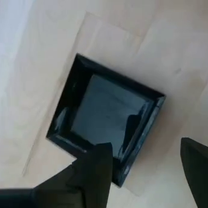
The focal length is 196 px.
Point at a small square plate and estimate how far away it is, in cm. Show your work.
Pixel: (104, 118)
Edges: (59, 101), (144, 142)
Size in the image = √((144 − 59)² + (142 − 101)²) = 94 px
Actual size ≈ 6.6 cm
Distance from the camera = focal length × actual size ÷ size in the image = 196 × 6.6 ÷ 94 = 13.8 cm
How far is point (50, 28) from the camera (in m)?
0.145
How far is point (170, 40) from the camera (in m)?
0.116
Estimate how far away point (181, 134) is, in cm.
11.7
